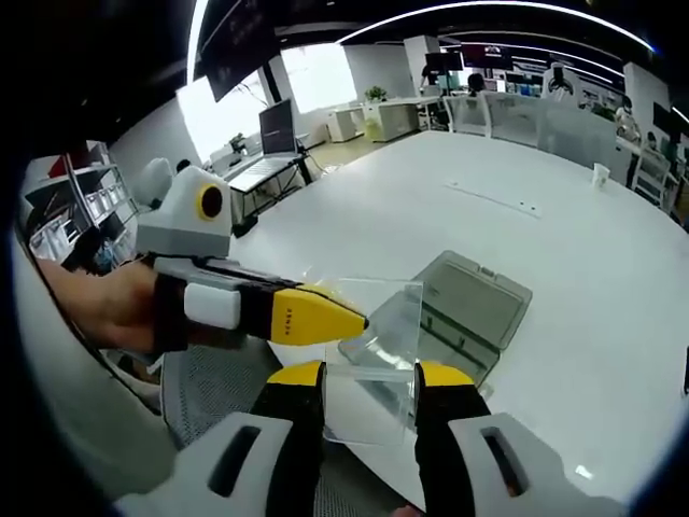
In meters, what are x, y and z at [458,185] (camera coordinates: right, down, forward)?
(0.266, -0.215, 0.568)

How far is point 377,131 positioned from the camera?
3642 mm

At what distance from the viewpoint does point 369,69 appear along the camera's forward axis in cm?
388.8

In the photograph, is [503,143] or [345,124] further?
[345,124]

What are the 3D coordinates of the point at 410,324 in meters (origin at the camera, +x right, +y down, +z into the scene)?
(0.026, 0.033, 0.116)

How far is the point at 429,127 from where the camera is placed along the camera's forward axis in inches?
137.16

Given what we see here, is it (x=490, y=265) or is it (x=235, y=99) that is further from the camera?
(x=235, y=99)

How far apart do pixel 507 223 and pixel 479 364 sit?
0.322 metres

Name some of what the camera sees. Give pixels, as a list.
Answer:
- clear dual guide fixture [371,402]
- wide white table [559,214]
- grey mesh chair seat [206,387]
- clear plastic divider [371,361]
- small cup [601,173]

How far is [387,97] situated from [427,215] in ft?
16.655

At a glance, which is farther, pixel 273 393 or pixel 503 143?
pixel 503 143

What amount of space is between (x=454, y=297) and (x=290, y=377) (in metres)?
0.272

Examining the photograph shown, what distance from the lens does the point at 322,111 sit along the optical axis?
13.130 ft

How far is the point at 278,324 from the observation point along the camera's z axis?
0.101m

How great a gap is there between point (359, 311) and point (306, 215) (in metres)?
0.557

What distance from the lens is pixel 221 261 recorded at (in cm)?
15.4

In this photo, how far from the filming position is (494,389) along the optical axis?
21.2 cm

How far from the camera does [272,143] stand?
852 mm
